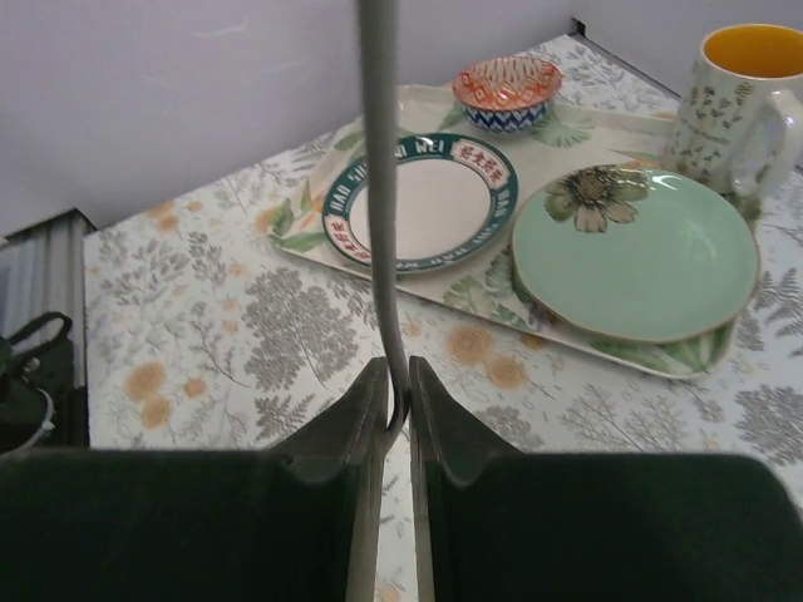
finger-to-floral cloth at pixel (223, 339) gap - 0.367 meters
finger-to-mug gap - 0.415 meters
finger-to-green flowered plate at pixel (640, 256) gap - 0.353 meters
